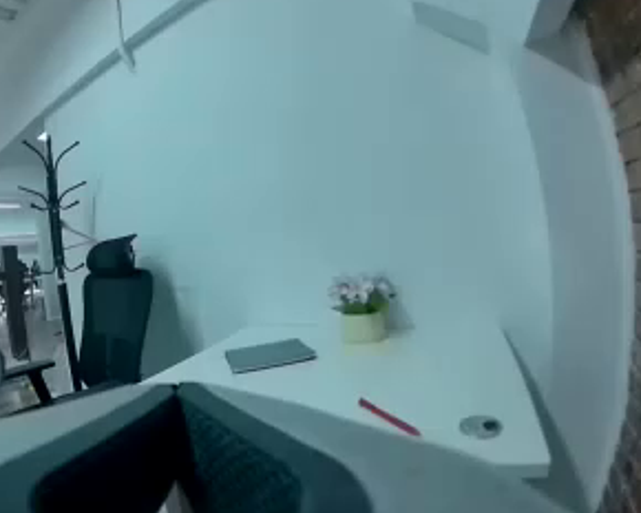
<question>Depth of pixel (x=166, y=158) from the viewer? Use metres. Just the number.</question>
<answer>1.374</answer>
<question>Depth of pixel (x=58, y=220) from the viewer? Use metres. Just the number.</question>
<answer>1.352</answer>
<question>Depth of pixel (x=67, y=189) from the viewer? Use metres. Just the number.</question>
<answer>1.696</answer>
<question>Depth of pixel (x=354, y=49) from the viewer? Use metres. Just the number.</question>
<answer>1.058</answer>
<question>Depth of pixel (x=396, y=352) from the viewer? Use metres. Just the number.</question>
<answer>0.905</answer>
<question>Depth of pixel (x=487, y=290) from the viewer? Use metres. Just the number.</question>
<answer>1.023</answer>
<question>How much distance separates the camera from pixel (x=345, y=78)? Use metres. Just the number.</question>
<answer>1.080</answer>
